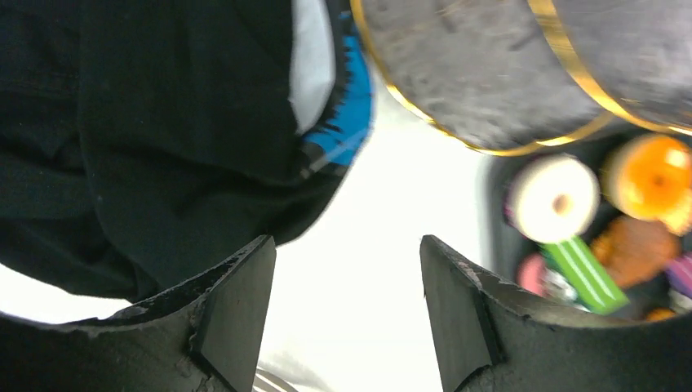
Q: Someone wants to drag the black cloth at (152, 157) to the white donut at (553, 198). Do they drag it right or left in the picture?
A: right
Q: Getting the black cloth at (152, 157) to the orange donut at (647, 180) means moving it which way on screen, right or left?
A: right
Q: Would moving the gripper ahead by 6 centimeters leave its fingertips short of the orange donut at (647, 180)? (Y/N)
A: Y.
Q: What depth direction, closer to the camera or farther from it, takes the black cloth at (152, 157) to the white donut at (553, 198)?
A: farther
